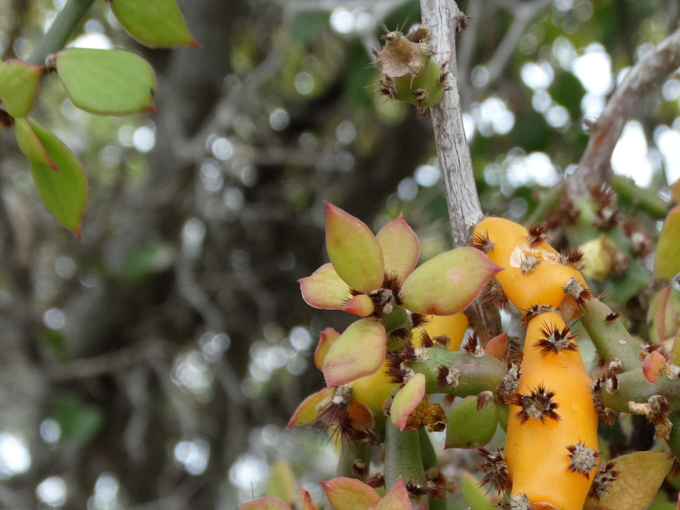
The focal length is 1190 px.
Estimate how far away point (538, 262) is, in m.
0.290
